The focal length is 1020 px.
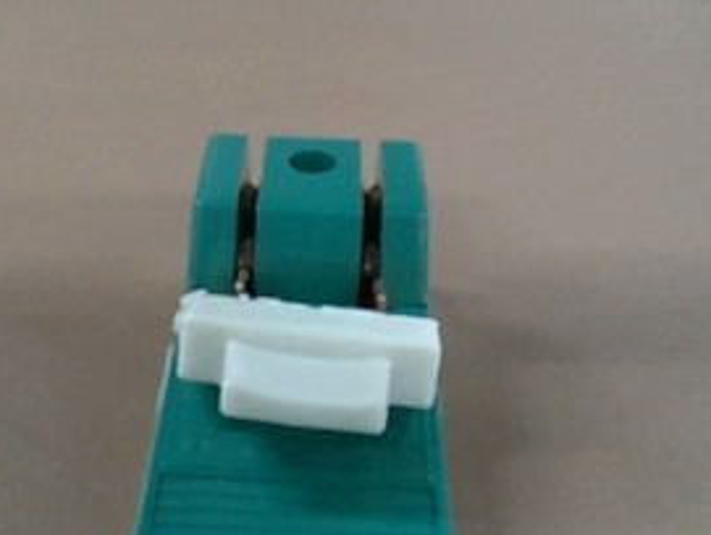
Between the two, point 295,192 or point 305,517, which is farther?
point 295,192

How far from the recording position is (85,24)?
0.366 meters

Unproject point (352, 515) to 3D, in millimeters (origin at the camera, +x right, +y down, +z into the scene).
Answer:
(-1, 33, 135)

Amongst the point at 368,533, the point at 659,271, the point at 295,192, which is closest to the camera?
the point at 368,533

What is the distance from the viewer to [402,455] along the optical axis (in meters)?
0.143

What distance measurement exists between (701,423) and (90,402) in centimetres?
12.0

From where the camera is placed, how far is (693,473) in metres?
0.193

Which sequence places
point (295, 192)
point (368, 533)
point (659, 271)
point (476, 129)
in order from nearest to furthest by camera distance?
1. point (368, 533)
2. point (295, 192)
3. point (659, 271)
4. point (476, 129)

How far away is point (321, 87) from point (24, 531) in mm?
194

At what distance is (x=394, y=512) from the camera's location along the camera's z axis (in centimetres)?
13.6

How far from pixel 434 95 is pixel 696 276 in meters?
0.111

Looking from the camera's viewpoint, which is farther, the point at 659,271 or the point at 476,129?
the point at 476,129

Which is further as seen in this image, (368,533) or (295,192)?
(295,192)

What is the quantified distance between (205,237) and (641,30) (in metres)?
0.261

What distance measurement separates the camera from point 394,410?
0.149 m

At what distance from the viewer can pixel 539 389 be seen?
210mm

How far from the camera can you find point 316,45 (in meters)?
0.358

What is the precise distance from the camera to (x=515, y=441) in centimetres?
19.7

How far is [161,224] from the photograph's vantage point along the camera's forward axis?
254 millimetres

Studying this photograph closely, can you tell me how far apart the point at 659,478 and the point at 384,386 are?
75 millimetres

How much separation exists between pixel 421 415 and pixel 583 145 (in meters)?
0.173

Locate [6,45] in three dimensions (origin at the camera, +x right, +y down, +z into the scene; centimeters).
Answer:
(-12.2, -7.8, 34.6)

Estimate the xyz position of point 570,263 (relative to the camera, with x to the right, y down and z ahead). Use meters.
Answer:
(0.051, -0.001, 0.250)
